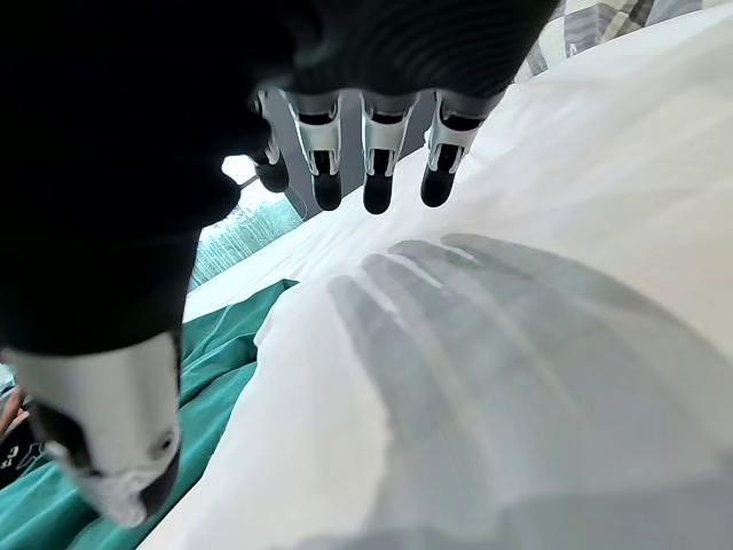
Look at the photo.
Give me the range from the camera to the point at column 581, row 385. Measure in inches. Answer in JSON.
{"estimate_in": 4.6}

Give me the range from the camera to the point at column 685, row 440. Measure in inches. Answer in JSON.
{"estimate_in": 3.7}

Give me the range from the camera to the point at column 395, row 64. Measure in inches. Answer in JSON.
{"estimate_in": 2.7}

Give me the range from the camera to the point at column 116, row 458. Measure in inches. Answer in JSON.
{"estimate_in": 2.4}

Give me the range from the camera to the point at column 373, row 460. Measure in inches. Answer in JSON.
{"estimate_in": 5.3}

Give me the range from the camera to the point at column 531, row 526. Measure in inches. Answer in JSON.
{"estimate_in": 3.8}

